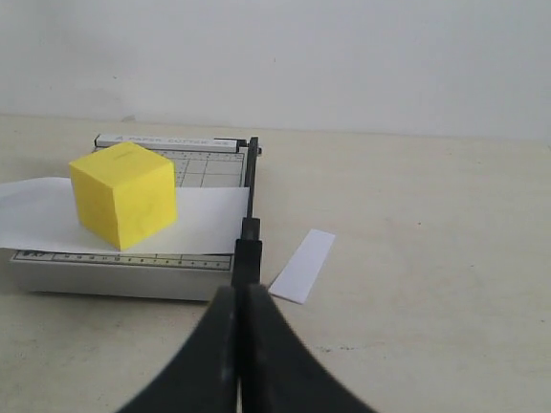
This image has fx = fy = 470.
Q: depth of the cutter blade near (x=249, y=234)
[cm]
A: 35.7 cm
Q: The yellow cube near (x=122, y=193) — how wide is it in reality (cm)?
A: 8.7 cm
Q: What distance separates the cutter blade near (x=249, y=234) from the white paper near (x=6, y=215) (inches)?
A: 8.8 in
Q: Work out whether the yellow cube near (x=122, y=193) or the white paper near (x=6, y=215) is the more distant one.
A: the white paper
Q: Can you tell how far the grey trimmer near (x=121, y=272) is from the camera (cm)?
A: 37.3 cm
